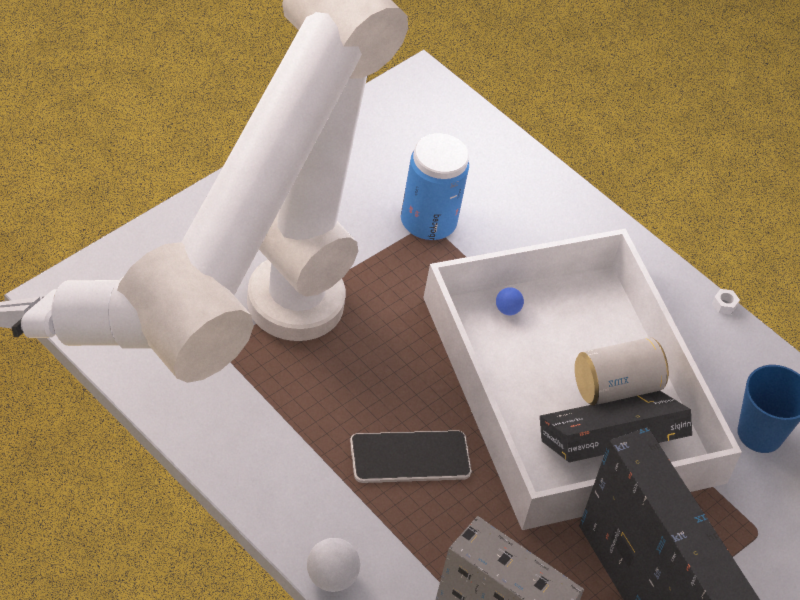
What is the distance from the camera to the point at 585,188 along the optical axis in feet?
9.29

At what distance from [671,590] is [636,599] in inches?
4.10

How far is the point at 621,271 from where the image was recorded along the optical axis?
2705 millimetres

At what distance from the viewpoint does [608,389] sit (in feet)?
8.19

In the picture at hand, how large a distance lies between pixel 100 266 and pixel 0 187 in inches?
54.58

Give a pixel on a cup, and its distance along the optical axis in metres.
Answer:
(769,408), 2.579 metres

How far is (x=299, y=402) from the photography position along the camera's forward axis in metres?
2.52

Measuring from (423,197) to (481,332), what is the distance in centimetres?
21.1

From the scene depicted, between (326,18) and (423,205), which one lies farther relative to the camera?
(423,205)

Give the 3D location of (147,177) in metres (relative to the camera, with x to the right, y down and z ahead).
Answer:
(-0.542, -0.263, 4.000)

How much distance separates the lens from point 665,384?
2.53m

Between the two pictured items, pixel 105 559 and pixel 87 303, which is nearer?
pixel 87 303

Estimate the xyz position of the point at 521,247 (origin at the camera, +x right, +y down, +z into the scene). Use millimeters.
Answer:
(172, -74, 2639)

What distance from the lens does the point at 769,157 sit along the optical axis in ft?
13.97

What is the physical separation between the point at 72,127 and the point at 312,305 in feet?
5.42

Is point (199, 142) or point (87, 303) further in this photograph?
point (199, 142)

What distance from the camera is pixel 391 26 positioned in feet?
7.22

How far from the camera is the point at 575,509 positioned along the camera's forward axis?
2.43m
